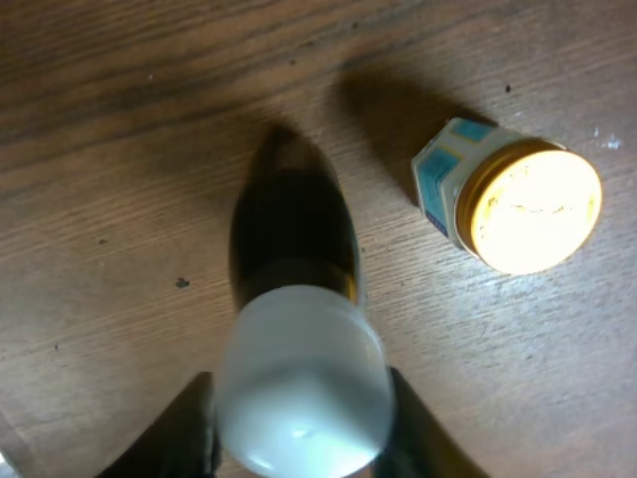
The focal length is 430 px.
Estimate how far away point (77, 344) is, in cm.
19.4
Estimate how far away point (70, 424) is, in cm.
21.3
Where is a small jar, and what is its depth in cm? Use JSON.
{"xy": [510, 191], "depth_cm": 12.1}
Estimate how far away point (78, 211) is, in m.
0.169
